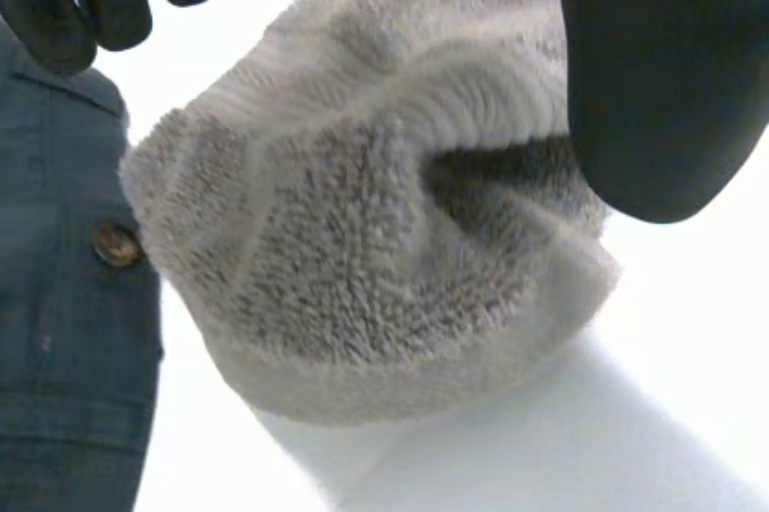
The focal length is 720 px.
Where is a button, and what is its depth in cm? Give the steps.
Pixel: (114, 244)
Endpoints: (98, 228), (133, 263)
Size in pixels = √((133 − 98)² + (263 − 228)²) = 49 px
Physical size ≈ 2.0 cm
Distance = focal length × physical size ÷ size in pixels = 720 × 2.0 ÷ 49 = 29.4 cm
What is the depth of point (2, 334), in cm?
22.7
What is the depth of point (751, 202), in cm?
17.4
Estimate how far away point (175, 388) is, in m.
0.236
